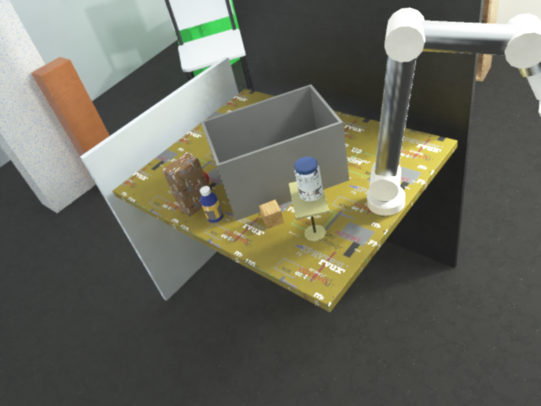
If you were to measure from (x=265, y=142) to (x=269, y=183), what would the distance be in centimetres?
26.0

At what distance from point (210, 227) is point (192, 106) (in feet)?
2.295

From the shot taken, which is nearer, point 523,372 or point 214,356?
point 523,372

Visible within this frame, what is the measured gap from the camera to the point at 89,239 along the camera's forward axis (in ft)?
8.687

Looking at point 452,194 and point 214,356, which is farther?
point 214,356

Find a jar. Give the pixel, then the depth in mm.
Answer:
(308, 178), 1178 mm

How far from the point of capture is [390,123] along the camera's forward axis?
1155mm

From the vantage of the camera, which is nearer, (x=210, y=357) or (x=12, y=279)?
(x=210, y=357)

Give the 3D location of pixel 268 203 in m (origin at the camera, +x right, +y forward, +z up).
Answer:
(-0.006, 1.407, -0.001)

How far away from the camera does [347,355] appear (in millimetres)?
1832

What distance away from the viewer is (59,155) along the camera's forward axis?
2.779 meters

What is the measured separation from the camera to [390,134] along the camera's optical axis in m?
1.178

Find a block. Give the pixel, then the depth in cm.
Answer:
(271, 214), 137.3 cm

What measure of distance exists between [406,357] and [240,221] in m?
0.868

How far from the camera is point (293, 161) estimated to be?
1380 millimetres

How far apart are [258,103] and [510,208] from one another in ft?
4.598

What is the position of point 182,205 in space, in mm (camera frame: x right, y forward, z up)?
(-283, 1507, -9)

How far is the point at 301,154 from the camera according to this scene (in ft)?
4.503

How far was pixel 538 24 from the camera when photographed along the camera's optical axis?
3.265 ft
